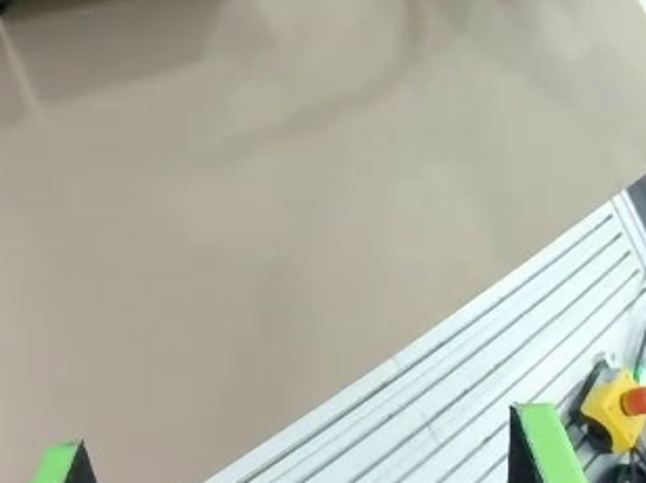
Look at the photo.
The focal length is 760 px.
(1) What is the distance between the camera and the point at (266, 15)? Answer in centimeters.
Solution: 63.2 cm
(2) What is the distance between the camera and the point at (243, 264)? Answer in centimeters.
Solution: 55.6 cm
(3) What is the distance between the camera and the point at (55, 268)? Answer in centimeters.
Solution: 47.9 cm
